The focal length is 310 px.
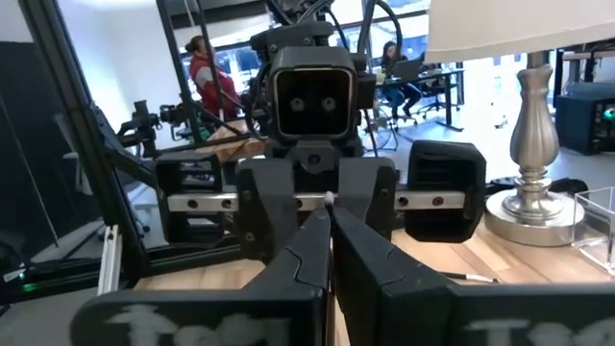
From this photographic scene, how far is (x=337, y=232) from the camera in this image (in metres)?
0.090

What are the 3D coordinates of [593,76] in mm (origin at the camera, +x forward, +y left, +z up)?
(3097, -2877, 932)

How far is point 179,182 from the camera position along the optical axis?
0.186 metres

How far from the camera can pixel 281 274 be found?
6.3 cm

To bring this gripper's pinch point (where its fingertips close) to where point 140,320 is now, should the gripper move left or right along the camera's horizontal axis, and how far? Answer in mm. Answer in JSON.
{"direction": "left", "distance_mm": 28}

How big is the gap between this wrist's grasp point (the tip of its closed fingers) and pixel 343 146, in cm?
9.4

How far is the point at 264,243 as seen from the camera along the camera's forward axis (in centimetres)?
16.1

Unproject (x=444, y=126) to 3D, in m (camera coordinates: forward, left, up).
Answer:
(4.325, -1.924, 0.602)

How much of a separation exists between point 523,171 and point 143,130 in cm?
163.1

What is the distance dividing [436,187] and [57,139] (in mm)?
3524

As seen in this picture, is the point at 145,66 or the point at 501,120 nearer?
the point at 145,66

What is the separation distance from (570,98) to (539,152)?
3.201m

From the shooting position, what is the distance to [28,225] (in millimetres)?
2551

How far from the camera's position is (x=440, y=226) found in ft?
0.624

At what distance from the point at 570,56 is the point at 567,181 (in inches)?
140.81

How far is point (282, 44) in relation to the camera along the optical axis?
0.745 ft

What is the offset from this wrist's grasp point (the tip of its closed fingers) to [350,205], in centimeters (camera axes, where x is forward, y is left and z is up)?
(4.1, -1.1, 0.2)

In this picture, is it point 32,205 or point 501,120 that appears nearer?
point 32,205

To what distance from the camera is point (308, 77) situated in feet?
0.579

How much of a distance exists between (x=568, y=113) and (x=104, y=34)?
464.5 centimetres

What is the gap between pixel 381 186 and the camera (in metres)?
0.161

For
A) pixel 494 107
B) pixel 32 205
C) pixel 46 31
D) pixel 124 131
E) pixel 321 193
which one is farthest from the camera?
pixel 494 107

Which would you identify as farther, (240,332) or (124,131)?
(124,131)

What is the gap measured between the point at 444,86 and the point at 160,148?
13.729ft

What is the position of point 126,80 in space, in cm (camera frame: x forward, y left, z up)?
(341.4, 197.0, 98.3)

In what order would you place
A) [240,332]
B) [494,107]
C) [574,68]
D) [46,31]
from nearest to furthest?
[240,332] → [46,31] → [574,68] → [494,107]

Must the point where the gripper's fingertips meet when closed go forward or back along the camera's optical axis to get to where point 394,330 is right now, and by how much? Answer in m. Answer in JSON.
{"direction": "back", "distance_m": 0.054}
